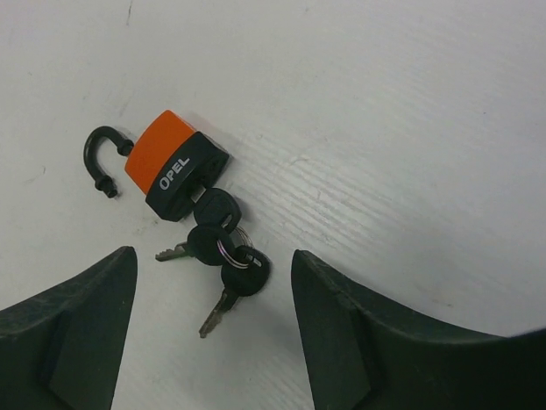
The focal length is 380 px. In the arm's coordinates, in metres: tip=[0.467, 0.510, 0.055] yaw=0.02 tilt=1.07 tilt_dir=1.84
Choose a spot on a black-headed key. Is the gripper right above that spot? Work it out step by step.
Black-headed key: pixel (245, 281)
Spot straight below the gripper: (238, 258)
Offset right in the image ≈ 0.002 m
Offset up in the image ≈ -0.011 m
Image right, in the arm's axes = (cos(yaw), sin(yaw)) = (cos(0.02), sin(0.02)) = (1.000, 0.020)
Image up, in the arm's axes = (-sin(yaw), cos(yaw)) = (-0.020, 1.000)
Move = offset right × image right + offset up × image up = 0.002 × (1.000, 0.020) + (-0.011) × (-0.020, 1.000) = (0.002, -0.011) m
Target = tip + move = (0.467, 0.510) + (0.002, -0.011) = (0.469, 0.499) m
Distance to move = √(0.002² + (-0.011)²) = 0.011 m
Lined up (within 0.02 m)? 0.011 < 0.02, so yes
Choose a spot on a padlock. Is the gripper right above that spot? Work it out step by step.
Padlock: pixel (175, 164)
Spot straight below the gripper: (238, 258)
Offset right in the image ≈ -0.026 m
Offset up in the image ≈ 0.044 m
Image right, in the arm's axes = (cos(yaw), sin(yaw)) = (cos(0.02), sin(0.02)) = (1.000, 0.020)
Image up, in the arm's axes = (-sin(yaw), cos(yaw)) = (-0.020, 1.000)
Move = offset right × image right + offset up × image up = -0.026 × (1.000, 0.020) + 0.044 × (-0.020, 1.000) = (-0.027, 0.043) m
Target = tip + move = (0.467, 0.510) + (-0.027, 0.043) = (0.440, 0.553) m
Distance to move = √((-0.027)² + 0.043²) = 0.051 m
Lined up (within 0.02 m)? 0.051 ≥ 0.02, so no
